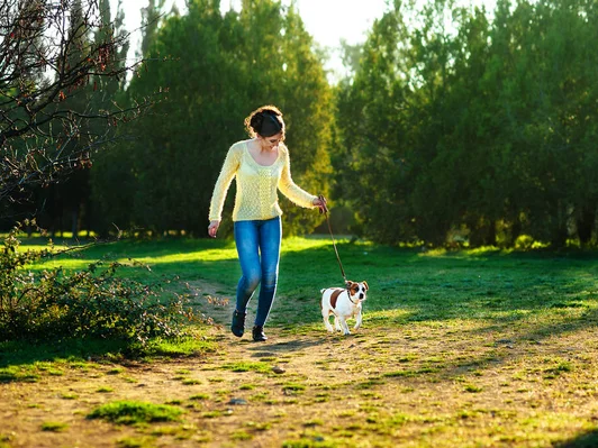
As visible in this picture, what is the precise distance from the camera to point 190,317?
30.7 feet

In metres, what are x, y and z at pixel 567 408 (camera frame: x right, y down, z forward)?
(1.84, 1.26, 6.10)

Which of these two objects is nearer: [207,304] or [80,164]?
[80,164]

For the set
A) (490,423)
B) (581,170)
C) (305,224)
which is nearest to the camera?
(490,423)

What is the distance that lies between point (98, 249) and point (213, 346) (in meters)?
25.5

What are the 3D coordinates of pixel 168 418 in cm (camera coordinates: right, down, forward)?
(-86, 128, 581)

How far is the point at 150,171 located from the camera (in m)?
35.0

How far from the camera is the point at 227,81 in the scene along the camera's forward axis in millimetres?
34199

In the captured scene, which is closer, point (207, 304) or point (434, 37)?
point (207, 304)

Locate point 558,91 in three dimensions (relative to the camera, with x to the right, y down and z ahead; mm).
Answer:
(7717, -3951, 26481)

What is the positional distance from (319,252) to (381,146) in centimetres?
455

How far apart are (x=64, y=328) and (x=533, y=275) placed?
42.2 ft

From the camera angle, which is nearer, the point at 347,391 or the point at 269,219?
the point at 347,391

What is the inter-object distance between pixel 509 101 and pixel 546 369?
67.2ft

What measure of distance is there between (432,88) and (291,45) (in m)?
7.62

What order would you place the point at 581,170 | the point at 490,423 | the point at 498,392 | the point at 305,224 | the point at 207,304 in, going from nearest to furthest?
the point at 490,423
the point at 498,392
the point at 207,304
the point at 581,170
the point at 305,224

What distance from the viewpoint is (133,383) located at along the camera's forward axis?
23.7 feet

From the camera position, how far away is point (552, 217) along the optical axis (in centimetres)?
2701

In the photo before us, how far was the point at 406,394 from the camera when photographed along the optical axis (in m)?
6.65

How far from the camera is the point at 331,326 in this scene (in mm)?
10511

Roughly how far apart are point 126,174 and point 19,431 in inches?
1301

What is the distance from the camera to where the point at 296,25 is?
3566cm

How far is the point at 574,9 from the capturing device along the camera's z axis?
88.3ft
